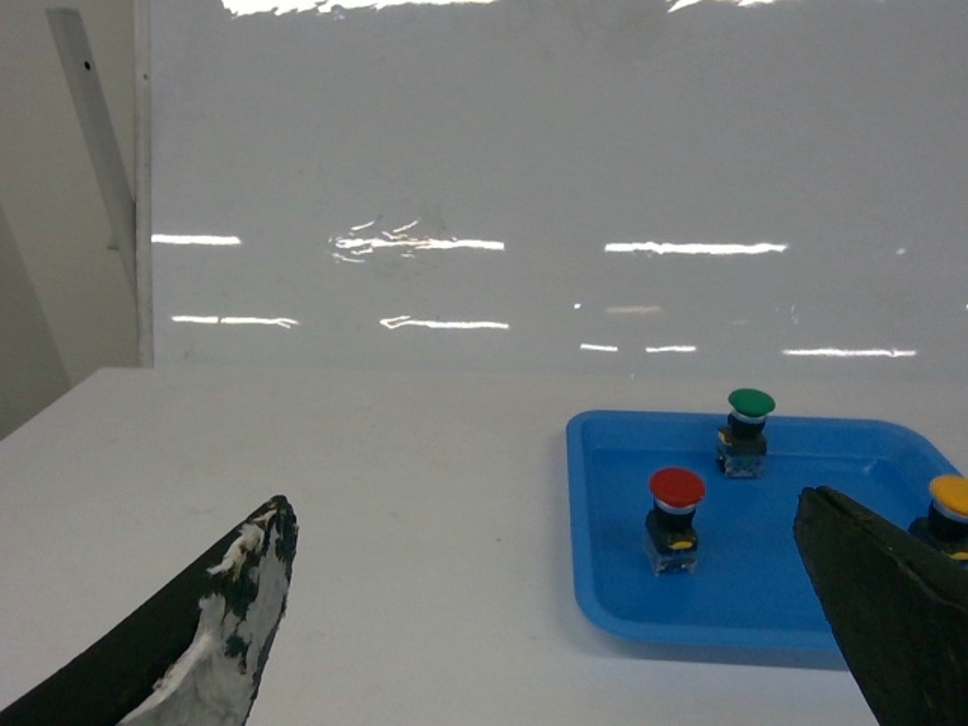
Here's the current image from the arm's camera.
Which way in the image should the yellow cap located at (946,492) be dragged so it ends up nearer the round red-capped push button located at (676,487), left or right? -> left
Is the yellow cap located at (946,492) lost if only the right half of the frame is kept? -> no
